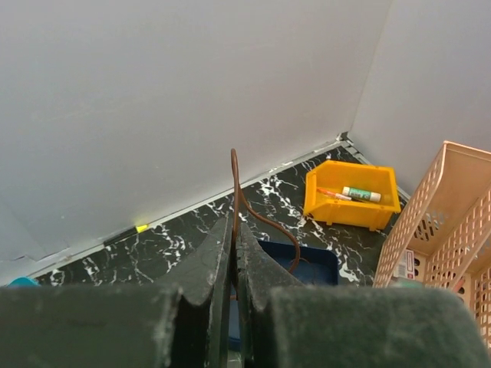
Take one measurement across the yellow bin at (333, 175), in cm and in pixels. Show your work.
Actual size ≈ 13.3 cm
Opposite edges: (349, 223), (356, 164)
Apparent size = sqrt((356 - 349)^2 + (223 - 164)^2) = 59 px
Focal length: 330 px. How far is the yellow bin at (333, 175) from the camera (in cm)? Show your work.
Distance = focal length * actual size / apparent size = 330 * 13.3 / 59 = 74.4 cm
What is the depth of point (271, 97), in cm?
68.5
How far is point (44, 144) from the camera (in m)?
0.505
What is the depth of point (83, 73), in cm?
46.8
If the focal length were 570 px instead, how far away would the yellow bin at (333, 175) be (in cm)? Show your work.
Distance = focal length * actual size / apparent size = 570 * 13.3 / 59 = 128.5 cm
